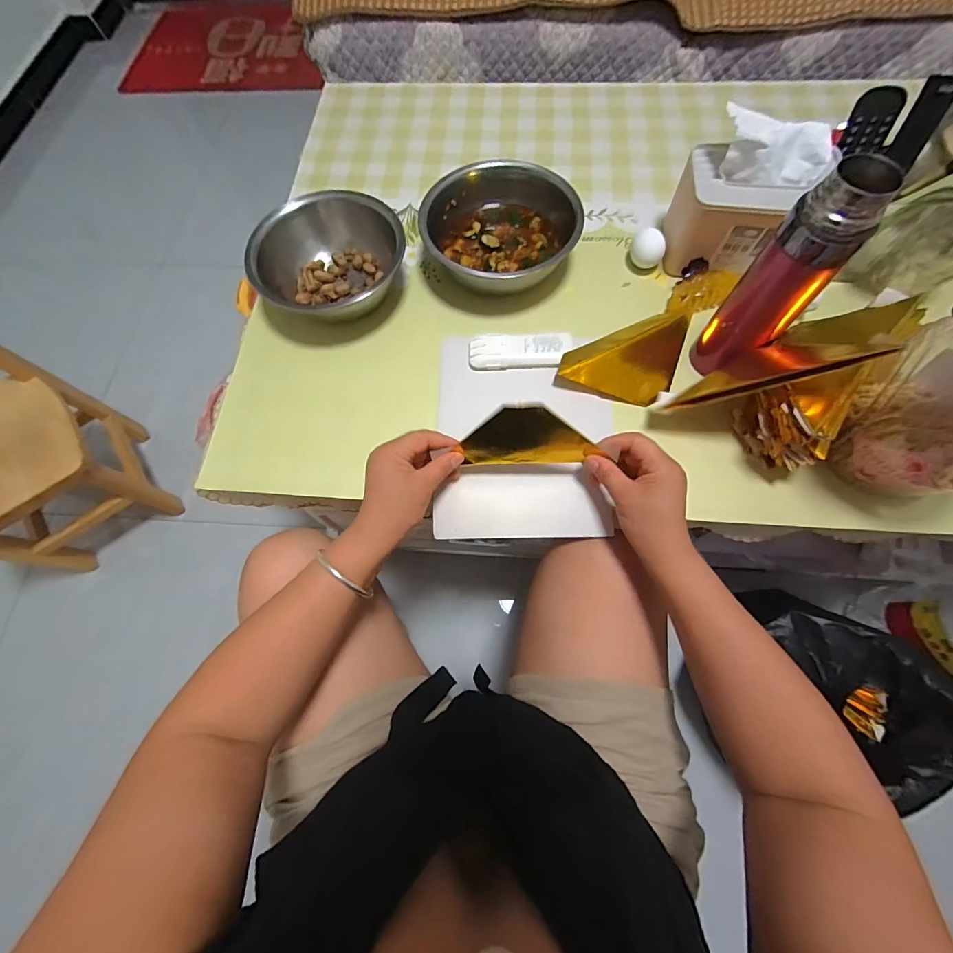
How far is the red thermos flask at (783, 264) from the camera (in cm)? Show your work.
Opposite edges: (891, 160), (696, 371)
True span ≈ 27.5 cm
Span in the image = sqrt((891 - 696)^2 + (371 - 160)^2) = 287 px
Focal length ≈ 410 px
Distance from the camera = focal length * true span / span in the image = 410 * 27.5 / 287 = 39.3 cm
